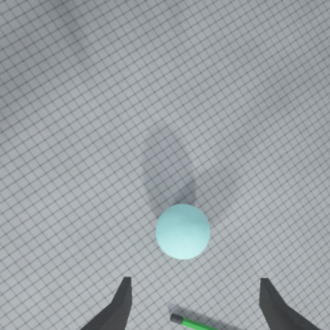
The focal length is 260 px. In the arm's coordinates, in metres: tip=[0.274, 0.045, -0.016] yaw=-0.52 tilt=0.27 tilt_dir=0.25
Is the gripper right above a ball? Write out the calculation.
Ball: at (182, 231)
Where the gripper would land: (176, 258)
Offset right in the picture ~ 0.003 m
Offset up in the picture ~ 0.031 m
Picture right, in the arm's axes = (cos(yaw), sin(yaw)) = (cos(-0.52), sin(-0.52)) = (0.868, -0.497)
Picture up, in the arm's axes = (-sin(yaw), cos(yaw)) = (0.497, 0.868)
Move = offset right * picture right + offset up * picture up = 0.003 * (0.868, -0.497) + 0.031 * (0.497, 0.868) = (0.018, 0.025) m
Target = tip + move = (0.274, 0.045) + (0.018, 0.025) = (0.292, 0.070) m
Distance to move = sqrt(0.018**2 + 0.025**2) = 0.031 m
Lined up (within 0.02 m)? 0.031 >= 0.02, so no
